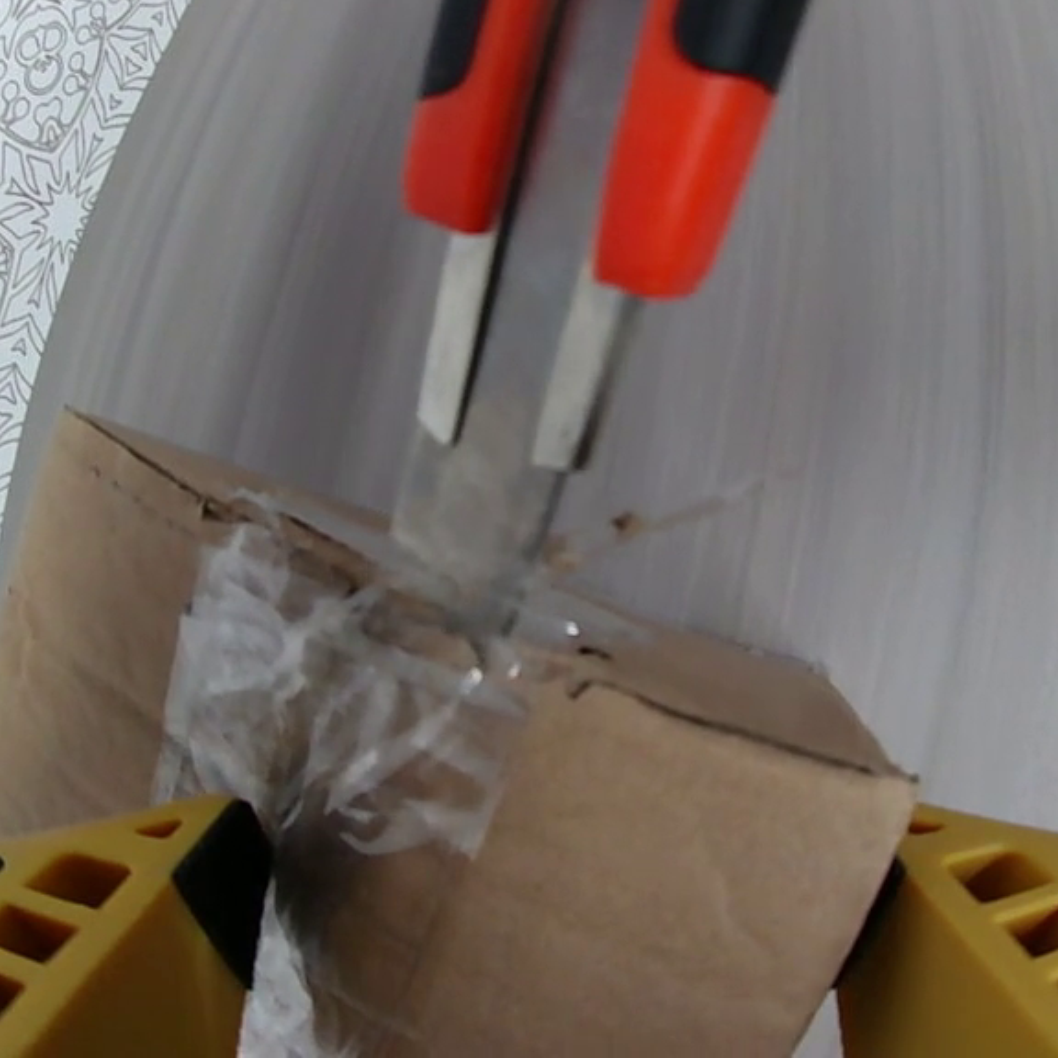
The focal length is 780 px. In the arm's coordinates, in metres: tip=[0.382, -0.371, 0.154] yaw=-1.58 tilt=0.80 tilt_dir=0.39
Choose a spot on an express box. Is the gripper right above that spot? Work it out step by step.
Express box: at (652, 842)
Where the gripper would land: (539, 853)
Error right in the picture ≈ 0.019 m
Error up in the picture ≈ 0.007 m
Picture right, in the arm's axes = (cos(yaw), sin(yaw)) = (cos(-1.58), sin(-1.58)) = (-0.009, -1.000)
Picture up, in the arm's axes = (-sin(yaw), cos(yaw)) = (1.000, -0.009)
Move = error right × picture right + error up × picture up = 0.019 × (-0.009, -1.000) + 0.007 × (1.000, -0.009) = (0.007, -0.019) m
New position = tip + move = (0.382, -0.371) + (0.007, -0.019) = (0.389, -0.390) m
Distance to move = √(0.007² + (-0.019)²) = 0.02025 m
Lined up (within 0.02 m)? 0.02025 ≥ 0.02, so no
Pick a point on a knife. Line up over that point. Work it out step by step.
Knife: at (568, 162)
Where the gripper would land: (539, 853)
Error right in the picture ≈ 0.017 m
Error up in the picture ≈ 0.068 m
Picture right, in the arm's axes = (cos(yaw), sin(yaw)) = (cos(-1.58), sin(-1.58)) = (-0.009, -1.000)
Picture up, in the arm's axes = (-sin(yaw), cos(yaw)) = (1.000, -0.009)
Move = error right × picture right + error up × picture up = 0.017 × (-0.009, -1.000) + 0.068 × (1.000, -0.009) = (0.068, -0.018) m
New position = tip + move = (0.382, -0.371) + (0.068, -0.018) = (0.450, -0.389) m
Distance to move = √(0.068² + (-0.018)²) = 0.070 m
Already lined up (within 0.02 m)? 0.070 ≥ 0.02, so no
